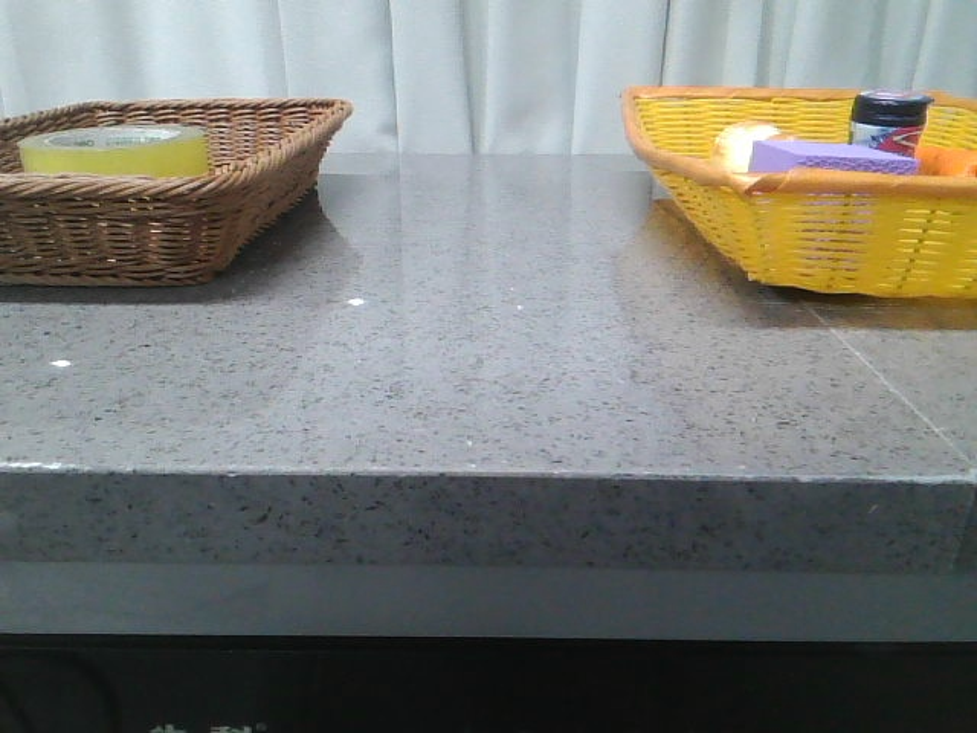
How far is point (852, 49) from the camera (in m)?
0.799
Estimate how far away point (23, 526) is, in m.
0.262
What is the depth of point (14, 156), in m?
0.544
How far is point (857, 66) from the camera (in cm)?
80.8
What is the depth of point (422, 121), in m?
0.818
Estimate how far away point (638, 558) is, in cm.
26.2
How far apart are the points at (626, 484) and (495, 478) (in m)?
0.044
